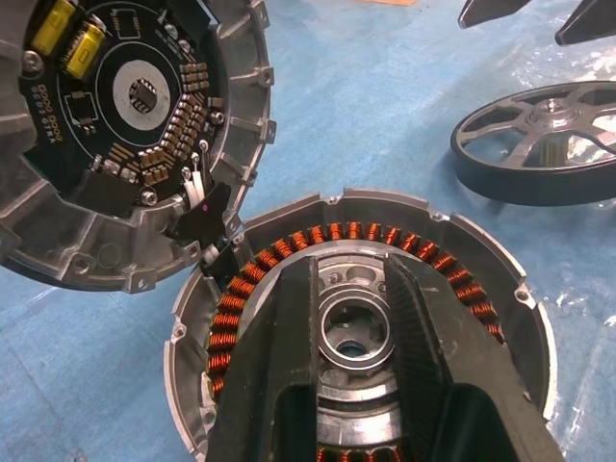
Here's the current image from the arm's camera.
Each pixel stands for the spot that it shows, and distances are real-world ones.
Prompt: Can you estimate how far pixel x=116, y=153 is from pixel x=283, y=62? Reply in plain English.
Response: Close to 238 mm.

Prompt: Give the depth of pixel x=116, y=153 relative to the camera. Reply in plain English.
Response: Approximately 87 mm.

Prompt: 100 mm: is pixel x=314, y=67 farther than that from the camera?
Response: Yes.

